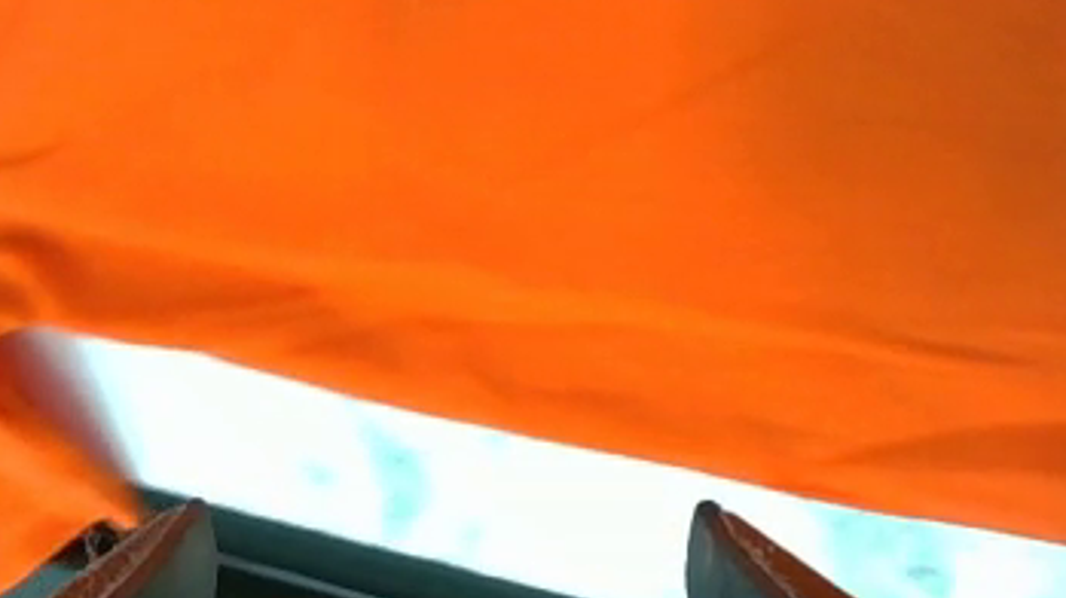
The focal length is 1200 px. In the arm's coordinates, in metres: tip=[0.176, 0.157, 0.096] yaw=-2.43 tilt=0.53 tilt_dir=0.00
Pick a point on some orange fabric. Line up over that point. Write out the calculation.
Orange fabric: at (865, 71)
Where the gripper would land: (641, 269)
Offset right in the picture ≈ 0.033 m
Offset up in the picture ≈ 0.040 m
Picture right, in the arm's axes = (cos(yaw), sin(yaw)) = (cos(-2.43), sin(-2.43)) = (-0.757, -0.653)
Picture up, in the arm's axes = (-sin(yaw), cos(yaw)) = (0.653, -0.757)
Move = offset right × picture right + offset up × picture up = 0.033 × (-0.757, -0.653) + 0.040 × (0.653, -0.757) = (0.001, -0.052) m
Target = tip + move = (0.176, 0.157) + (0.001, -0.052) = (0.177, 0.105) m
Length of the move = √(0.001² + (-0.052)²) = 0.052 m
Lined up before the move (within 0.02 m)? 0.052 ≥ 0.02, so no
